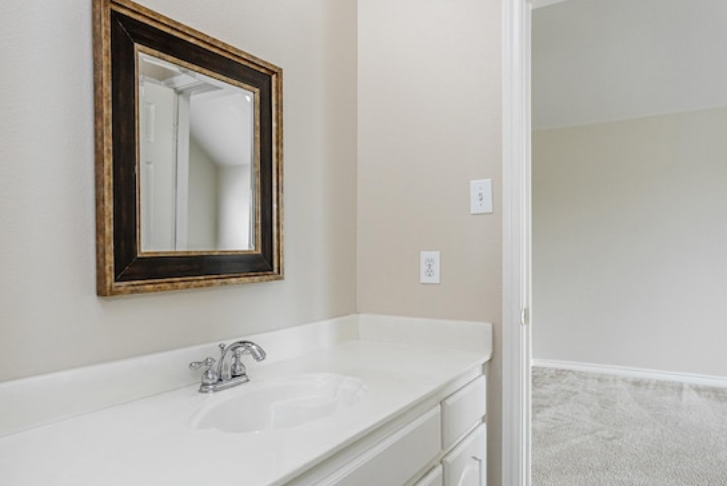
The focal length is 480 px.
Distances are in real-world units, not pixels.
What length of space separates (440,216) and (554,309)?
344cm

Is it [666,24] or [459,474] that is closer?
[459,474]

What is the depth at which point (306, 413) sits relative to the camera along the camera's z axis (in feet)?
4.23

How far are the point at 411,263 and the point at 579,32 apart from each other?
211cm

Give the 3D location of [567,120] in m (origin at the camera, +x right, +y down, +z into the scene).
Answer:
(1.92, -1.14, 4.54)

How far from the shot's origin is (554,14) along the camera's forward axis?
2715 millimetres

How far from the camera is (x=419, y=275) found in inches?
70.6

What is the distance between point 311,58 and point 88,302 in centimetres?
109

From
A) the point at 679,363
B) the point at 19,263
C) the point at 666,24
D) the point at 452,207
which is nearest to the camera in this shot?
the point at 19,263

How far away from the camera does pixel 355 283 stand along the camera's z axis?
1.92m

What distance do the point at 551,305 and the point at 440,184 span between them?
3.45m

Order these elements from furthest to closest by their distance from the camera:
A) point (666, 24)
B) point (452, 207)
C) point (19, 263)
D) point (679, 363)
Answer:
point (679, 363) > point (666, 24) > point (452, 207) > point (19, 263)

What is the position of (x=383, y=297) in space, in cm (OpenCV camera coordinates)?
(8, 21, 187)

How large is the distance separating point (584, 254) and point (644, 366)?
3.69 ft

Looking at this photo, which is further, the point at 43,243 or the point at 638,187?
the point at 638,187

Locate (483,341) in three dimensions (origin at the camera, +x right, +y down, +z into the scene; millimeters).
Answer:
(412, 336, 1639)

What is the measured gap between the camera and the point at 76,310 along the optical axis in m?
1.02

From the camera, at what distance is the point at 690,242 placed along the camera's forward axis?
4115 millimetres

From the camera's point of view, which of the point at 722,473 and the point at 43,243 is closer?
the point at 43,243

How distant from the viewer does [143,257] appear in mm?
1130

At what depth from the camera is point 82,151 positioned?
3.41ft

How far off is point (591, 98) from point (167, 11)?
3.72m

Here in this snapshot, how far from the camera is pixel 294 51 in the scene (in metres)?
1.63
